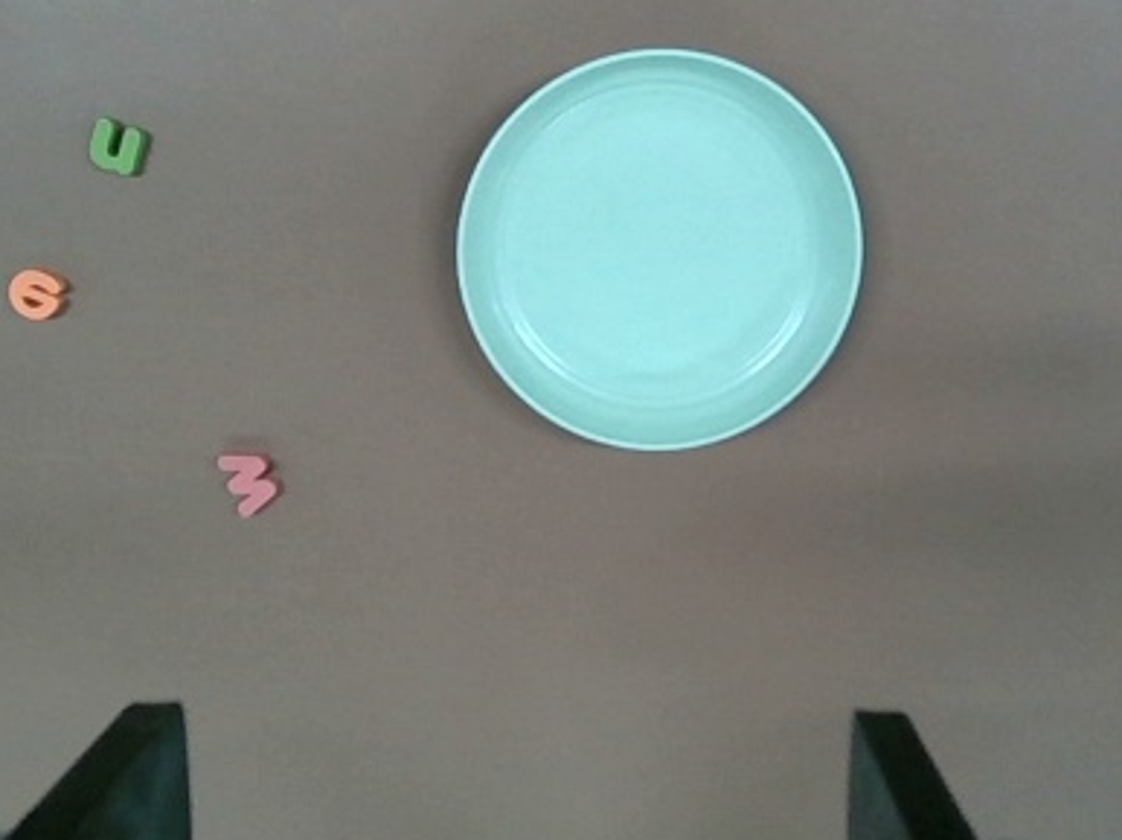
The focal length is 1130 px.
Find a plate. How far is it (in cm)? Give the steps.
Location: (658, 263)
Edge pixels: (517, 392), (801, 108)
Apparent span = √((801 − 517)² + (392 − 108)²) = 402 px
Actual span ≈ 19.8 cm
Depth = focal length × actual span ÷ apparent span = 1130 × 19.8 ÷ 402 = 55.7 cm
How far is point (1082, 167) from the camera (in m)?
0.569
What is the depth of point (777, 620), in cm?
62.0
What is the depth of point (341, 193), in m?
0.570
